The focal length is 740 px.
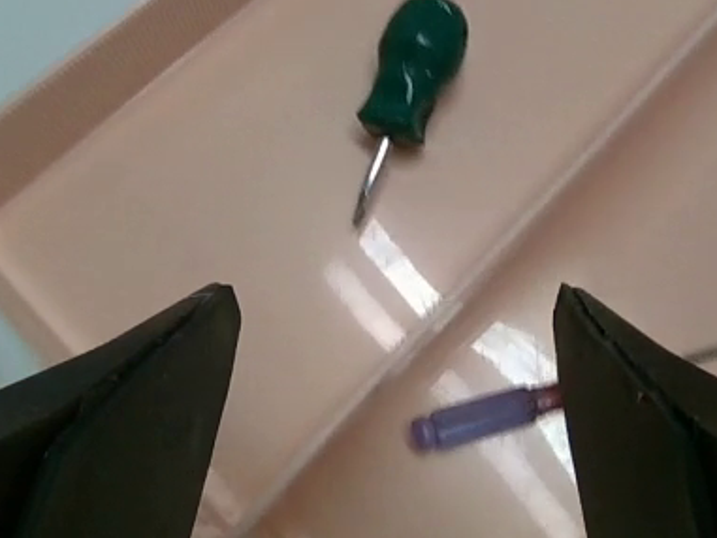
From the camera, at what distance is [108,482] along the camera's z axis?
0.314 feet

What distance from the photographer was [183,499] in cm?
12.4

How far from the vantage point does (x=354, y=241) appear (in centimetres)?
28.6

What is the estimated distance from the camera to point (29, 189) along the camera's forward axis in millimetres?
303

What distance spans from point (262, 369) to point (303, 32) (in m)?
0.144

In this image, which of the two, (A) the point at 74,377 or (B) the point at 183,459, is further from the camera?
(B) the point at 183,459

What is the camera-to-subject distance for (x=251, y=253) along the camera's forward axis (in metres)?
0.289

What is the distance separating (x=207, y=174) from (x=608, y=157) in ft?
0.629

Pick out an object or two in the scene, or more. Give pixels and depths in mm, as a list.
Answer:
- trays (394, 305): 278 mm

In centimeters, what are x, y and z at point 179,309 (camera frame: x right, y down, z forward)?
(-3.1, 0.7, 13.2)

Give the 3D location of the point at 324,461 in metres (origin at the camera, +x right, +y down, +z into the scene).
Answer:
(-0.014, 0.084, 0.333)

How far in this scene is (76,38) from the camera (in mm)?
545

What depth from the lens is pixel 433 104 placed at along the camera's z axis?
0.281m

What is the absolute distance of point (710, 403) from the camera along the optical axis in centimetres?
8.6

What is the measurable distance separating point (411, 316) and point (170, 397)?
166mm

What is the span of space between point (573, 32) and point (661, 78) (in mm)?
45

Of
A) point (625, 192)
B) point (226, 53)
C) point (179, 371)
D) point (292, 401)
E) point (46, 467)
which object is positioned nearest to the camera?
point (46, 467)

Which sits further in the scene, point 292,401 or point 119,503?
point 292,401
